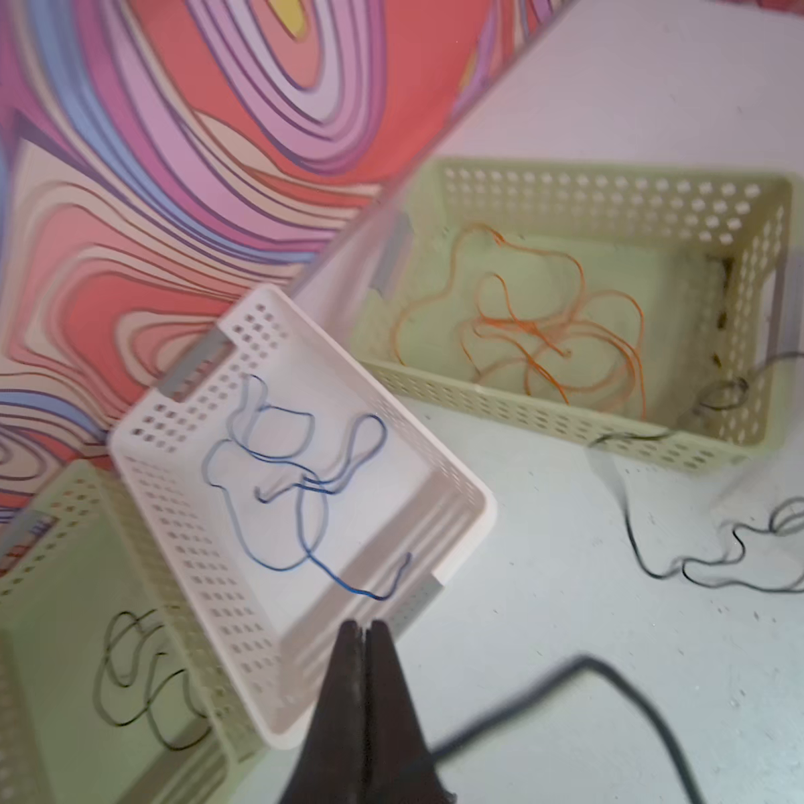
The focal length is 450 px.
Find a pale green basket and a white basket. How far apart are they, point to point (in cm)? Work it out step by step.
Pale green basket: at (693, 238), depth ≈ 38.9 cm
White basket: at (417, 506), depth ≈ 39.2 cm
Gap in the image plane ≈ 32.3 cm
Depth gap = 39.2 − 38.9 = 0.3 cm
Distance = √(gap in the image plane² + depth gap²) = √(32.3² + 0.3²) = 32.3 cm
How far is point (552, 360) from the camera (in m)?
0.405
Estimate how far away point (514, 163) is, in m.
0.401
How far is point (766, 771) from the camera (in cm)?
27.5
